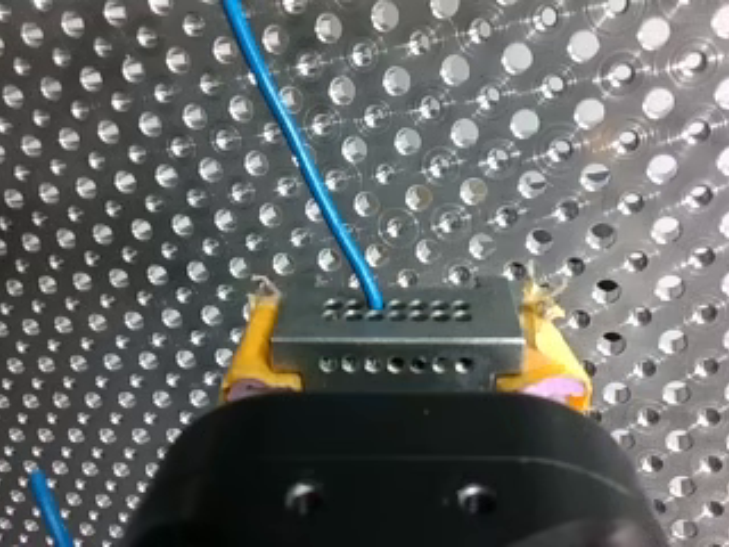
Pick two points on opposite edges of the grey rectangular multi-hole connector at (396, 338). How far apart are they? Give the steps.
Actual size: about 4.2 cm
Edges: (271, 345), (519, 332)
Apparent size = sqrt((519 - 271)^2 + (345 - 332)^2) = 248 px
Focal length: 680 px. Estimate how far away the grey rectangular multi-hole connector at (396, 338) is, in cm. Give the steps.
Distance from the camera = focal length * actual size / apparent size = 680 * 4.2 / 248 = 11.5 cm
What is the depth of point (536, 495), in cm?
7.3
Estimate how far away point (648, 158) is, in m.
0.215
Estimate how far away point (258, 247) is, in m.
0.271
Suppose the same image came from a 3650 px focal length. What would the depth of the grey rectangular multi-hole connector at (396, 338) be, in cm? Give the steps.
Distance from the camera = focal length * actual size / apparent size = 3650 * 4.2 / 248 = 61.8 cm
